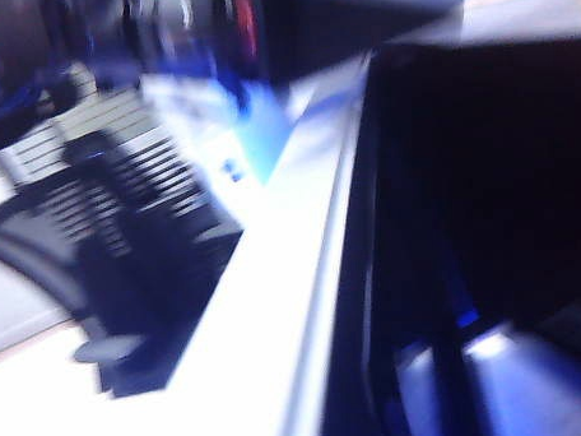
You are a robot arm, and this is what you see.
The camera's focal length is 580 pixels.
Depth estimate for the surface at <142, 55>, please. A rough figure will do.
0.3m

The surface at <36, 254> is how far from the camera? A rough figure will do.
1.4m

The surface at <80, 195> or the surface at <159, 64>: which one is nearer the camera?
the surface at <159, 64>

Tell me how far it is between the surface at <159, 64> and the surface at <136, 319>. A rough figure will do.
1.3m

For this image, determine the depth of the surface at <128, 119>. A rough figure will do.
2.6m

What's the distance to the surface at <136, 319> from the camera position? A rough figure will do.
1.5m

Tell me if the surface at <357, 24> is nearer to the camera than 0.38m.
yes

